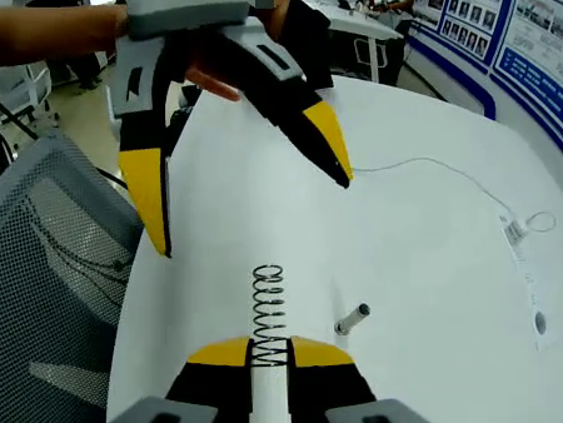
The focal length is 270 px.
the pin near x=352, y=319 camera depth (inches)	8
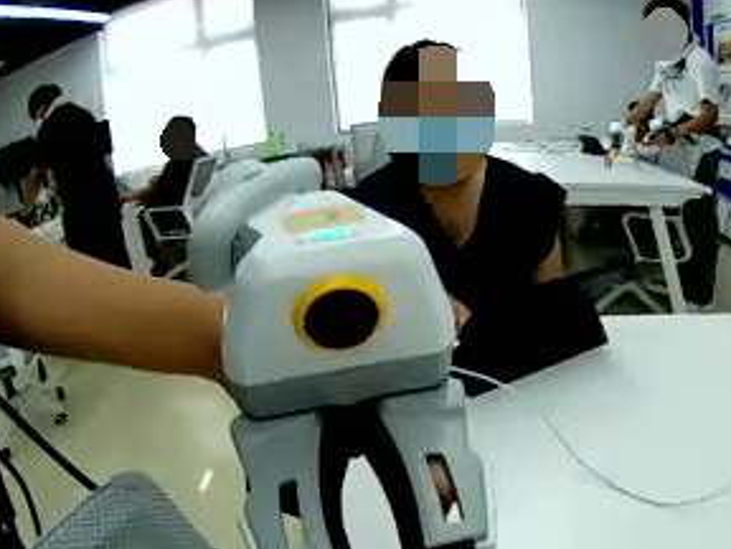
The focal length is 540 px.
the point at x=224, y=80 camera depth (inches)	182
